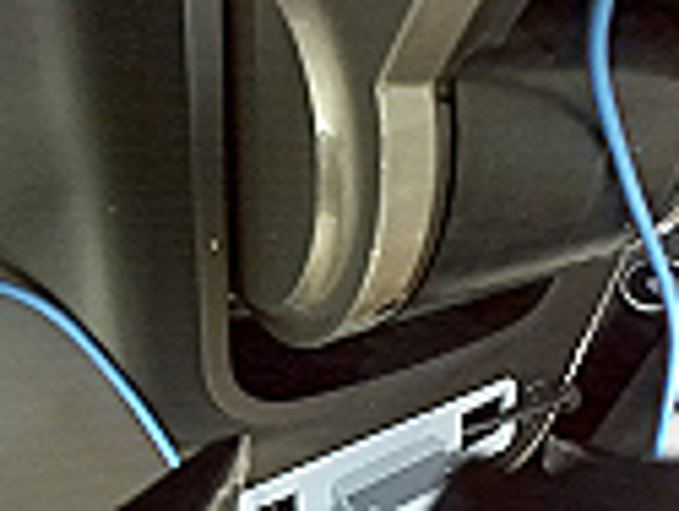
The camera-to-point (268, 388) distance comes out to 8.0 inches.
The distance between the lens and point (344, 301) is 5.2 inches.
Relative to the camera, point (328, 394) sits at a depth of 8.3 inches.
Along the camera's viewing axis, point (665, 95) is 6.7 inches out.
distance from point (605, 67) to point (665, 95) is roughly 1.7 inches
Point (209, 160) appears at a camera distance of 5.9 inches.
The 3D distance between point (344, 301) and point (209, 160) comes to 2.4 inches.
